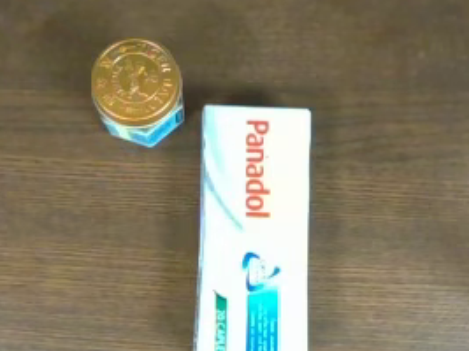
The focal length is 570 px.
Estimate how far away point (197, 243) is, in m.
0.287
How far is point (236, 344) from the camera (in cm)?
25.0
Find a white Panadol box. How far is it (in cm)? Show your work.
Location: (252, 293)
Edges: (201, 238), (306, 241)
Size in the image = √((306 - 201)² + (241 - 238)²) = 105 px
Physical size ≈ 4.8 cm
Distance = focal length · physical size / size in the image = 570 · 4.8 / 105 = 26.1 cm
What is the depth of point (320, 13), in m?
0.310
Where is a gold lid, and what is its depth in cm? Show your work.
Location: (136, 74)
Edges: (92, 82), (181, 82)
Size in the image = 181 - 92 = 89 px
Physical size ≈ 3.9 cm
Distance = focal length · physical size / size in the image = 570 · 3.9 / 89 = 25.0 cm
